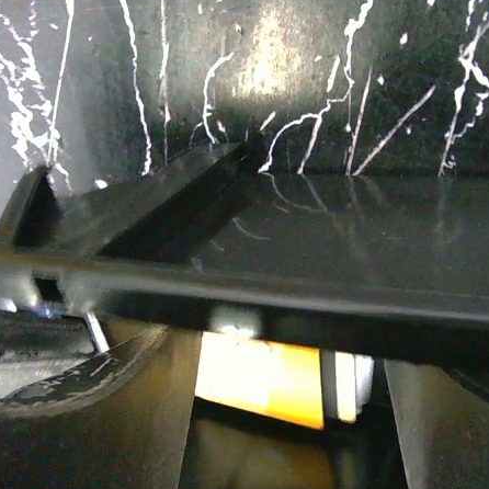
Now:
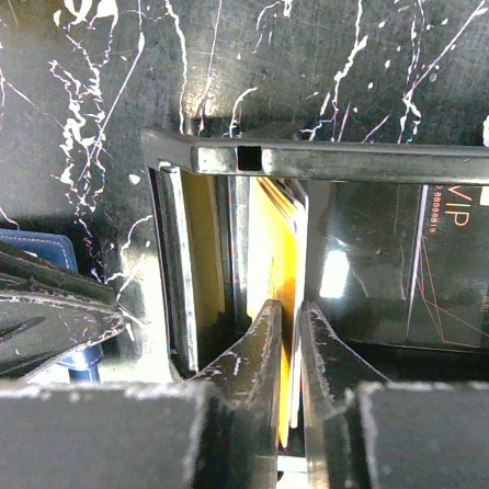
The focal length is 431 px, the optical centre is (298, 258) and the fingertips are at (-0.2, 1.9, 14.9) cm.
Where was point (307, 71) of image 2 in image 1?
[302, 23]
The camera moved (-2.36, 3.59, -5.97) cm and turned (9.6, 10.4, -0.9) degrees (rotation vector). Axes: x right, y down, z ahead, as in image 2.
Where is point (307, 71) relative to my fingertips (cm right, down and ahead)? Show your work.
Match in image 1: (302, 23)
Lens distortion: small
With the camera's turn undone = (302, 23) rotated by (-9.6, -10.4, 0.9) degrees = (228, 107)
Shift in x = 228 - 307 = -79 px
Pixels from centre = 228 - 298 = -70 px
Depth = (focal length * move right - pixels from centre * move ahead) / shift = (431 * (-2.36) - (-70) * (-5.97)) / (-79) = (-1017.16 - 417.9) / (-79) = -1435.06 / (-79) = 18.2 cm
Right of the camera = (x - centre x) * depth / focal length = (307 - 298) * 18.2 / 431 = 0.4 cm
Down from the camera = (y - centre y) * depth / focal length = (71 - 258) * 18.2 / 431 = -7.9 cm
From the fingertips = (right, down, depth) - fingertips = (0.4, -7.9, 18.2) - (-0.2, 1.9, 14.9) = (0.6, -9.8, 3.3) cm
Would closing now pinch that exact spot? no
